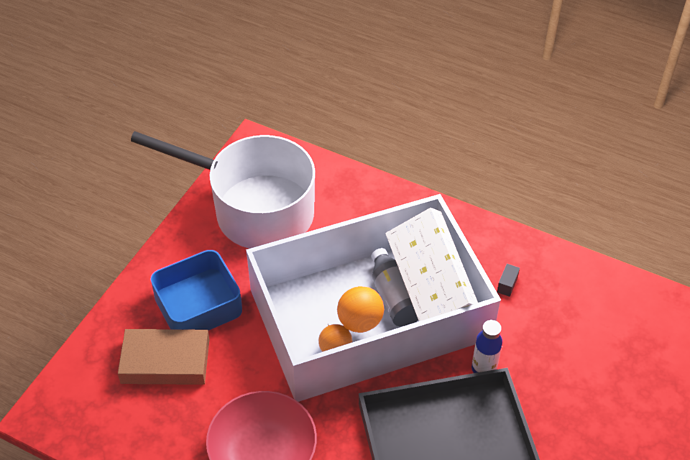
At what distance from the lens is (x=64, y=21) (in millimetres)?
3526

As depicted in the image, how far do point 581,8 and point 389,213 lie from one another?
72.85 inches

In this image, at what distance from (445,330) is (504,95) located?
5.147ft

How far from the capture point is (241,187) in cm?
220.3

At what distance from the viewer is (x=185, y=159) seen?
6.883 ft

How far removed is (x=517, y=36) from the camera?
3491mm

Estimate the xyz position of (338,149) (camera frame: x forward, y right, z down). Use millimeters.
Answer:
(3171, -20, -236)

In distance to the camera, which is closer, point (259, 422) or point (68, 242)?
point (259, 422)

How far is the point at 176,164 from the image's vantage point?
3.13 metres

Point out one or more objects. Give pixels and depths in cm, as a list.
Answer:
- bin [197,292]: 203.6 cm
- box [430,265]: 191.5 cm

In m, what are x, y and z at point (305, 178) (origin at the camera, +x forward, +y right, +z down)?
(2.166, -0.078, -0.102)

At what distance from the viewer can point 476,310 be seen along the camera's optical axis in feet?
6.18

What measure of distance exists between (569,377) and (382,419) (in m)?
0.34

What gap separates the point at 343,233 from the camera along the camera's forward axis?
200.7cm

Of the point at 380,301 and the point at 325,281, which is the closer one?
the point at 380,301

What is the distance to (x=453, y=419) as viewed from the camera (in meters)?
1.87

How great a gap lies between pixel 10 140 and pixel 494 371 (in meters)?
1.86
